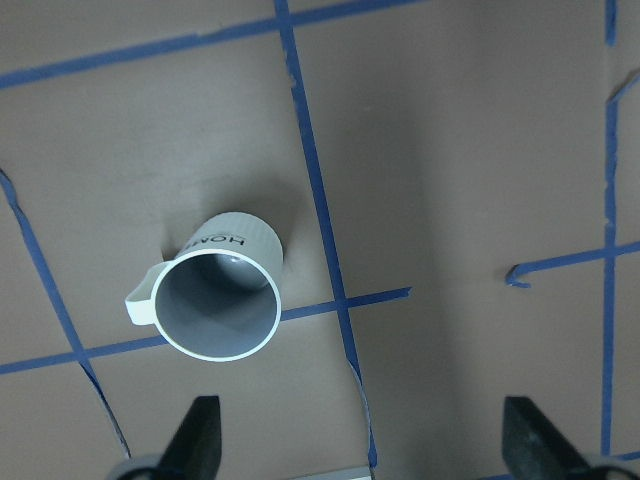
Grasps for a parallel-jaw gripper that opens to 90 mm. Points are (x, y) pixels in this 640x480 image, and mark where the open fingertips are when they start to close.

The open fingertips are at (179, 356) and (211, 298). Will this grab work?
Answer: Yes

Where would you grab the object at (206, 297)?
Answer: [[156, 274], [286, 267]]

